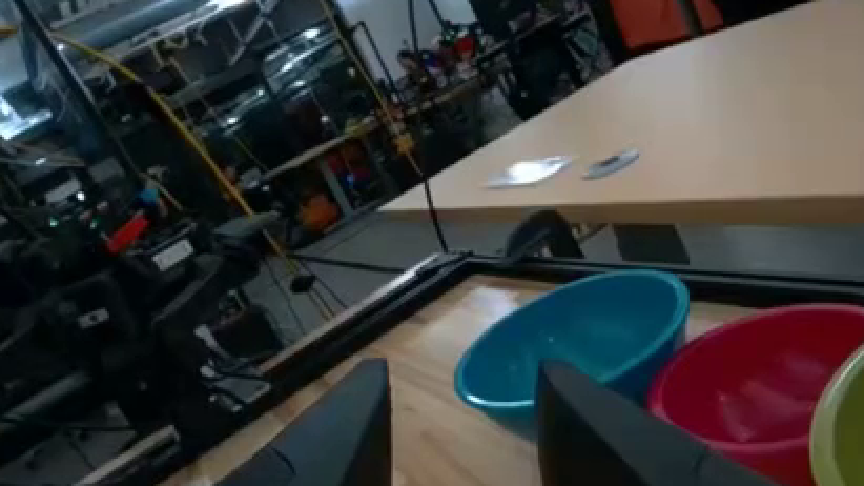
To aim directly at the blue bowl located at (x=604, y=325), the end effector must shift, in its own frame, down.
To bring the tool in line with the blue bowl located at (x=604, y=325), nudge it right.
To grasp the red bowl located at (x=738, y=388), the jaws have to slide right.
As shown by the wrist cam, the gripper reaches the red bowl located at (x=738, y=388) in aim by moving down.
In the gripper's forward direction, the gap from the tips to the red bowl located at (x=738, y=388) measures 208 millimeters.
